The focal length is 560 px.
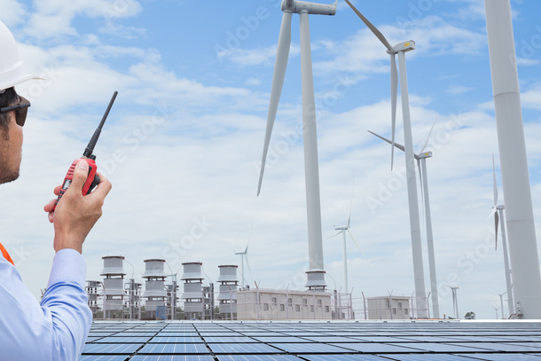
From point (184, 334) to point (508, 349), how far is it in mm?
6336

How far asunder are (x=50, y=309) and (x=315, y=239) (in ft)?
127

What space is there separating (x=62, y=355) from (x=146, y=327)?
1515 cm

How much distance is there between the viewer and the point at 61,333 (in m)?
2.09

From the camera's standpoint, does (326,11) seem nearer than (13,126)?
No

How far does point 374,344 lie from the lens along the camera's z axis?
1012 cm

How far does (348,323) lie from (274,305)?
10144 millimetres

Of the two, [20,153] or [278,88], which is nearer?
[20,153]

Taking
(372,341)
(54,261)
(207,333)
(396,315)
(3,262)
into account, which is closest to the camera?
(3,262)

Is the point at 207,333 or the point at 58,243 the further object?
the point at 207,333

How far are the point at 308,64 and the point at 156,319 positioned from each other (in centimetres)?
2282

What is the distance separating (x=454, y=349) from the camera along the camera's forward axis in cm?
967

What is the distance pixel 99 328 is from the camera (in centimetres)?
1550

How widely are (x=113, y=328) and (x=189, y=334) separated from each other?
419 cm

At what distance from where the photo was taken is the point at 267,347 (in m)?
9.03

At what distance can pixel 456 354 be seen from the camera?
8.76m

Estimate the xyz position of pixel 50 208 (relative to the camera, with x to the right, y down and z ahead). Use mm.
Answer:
(-1102, 144, 2681)

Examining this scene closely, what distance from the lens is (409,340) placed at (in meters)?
11.5

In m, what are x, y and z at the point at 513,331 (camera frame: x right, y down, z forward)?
(6.32, 3.95, 15.79)

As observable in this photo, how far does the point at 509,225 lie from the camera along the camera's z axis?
24490 mm

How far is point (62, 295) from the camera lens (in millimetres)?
2280

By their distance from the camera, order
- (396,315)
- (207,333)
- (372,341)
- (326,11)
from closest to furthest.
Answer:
(372,341) < (207,333) < (396,315) < (326,11)

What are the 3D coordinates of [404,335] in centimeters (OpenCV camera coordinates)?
(296, 347, 1315)
